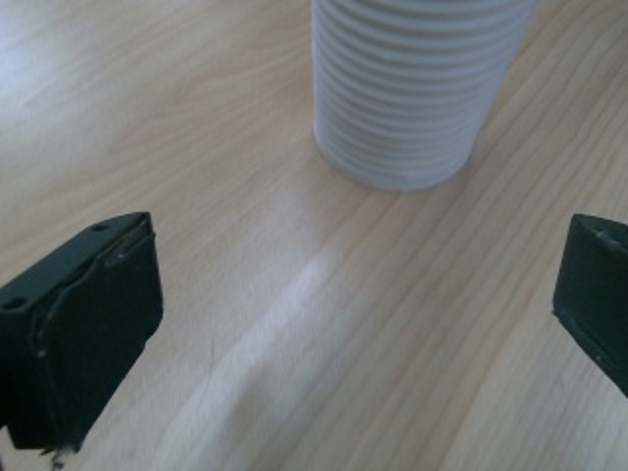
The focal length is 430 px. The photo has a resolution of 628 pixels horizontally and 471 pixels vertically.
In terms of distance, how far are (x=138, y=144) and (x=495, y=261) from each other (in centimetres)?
16.2

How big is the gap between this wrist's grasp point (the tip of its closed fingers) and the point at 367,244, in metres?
0.057

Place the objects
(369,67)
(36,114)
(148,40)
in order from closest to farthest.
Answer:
(369,67) → (36,114) → (148,40)

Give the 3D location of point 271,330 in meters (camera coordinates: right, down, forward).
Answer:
(-0.015, 0.034, 0.152)

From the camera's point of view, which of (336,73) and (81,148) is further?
(81,148)

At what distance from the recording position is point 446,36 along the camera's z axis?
0.381 ft

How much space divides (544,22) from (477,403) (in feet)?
0.708

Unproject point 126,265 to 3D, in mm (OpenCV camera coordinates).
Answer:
(-34, 6, 78)

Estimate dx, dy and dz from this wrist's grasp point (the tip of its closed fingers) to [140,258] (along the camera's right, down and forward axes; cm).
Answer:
(-4.7, 0.2, -2.9)

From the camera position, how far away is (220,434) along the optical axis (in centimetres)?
13.6

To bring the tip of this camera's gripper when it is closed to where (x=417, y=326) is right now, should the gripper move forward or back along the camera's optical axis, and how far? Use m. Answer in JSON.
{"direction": "forward", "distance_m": 0.040}

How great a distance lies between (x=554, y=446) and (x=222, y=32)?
0.241 meters

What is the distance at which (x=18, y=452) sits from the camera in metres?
0.126

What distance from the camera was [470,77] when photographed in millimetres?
133

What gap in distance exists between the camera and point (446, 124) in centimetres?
14.8

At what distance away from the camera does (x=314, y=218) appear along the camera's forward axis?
0.174 m

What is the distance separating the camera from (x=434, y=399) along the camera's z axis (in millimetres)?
139

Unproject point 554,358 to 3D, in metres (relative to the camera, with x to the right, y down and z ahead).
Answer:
(0.084, 0.043, 0.144)

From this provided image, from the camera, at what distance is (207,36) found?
233 millimetres

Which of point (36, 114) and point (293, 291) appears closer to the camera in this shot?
point (293, 291)

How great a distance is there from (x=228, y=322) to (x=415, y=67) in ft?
0.345

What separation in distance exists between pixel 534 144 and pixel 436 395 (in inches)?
4.88

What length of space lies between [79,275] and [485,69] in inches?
5.06

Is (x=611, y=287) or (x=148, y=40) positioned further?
(x=148, y=40)

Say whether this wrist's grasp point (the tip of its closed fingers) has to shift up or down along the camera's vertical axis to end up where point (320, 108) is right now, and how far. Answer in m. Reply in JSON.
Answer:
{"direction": "up", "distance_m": 0.052}

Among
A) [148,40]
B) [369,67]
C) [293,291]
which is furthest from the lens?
[148,40]

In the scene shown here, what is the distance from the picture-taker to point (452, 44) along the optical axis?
0.389ft
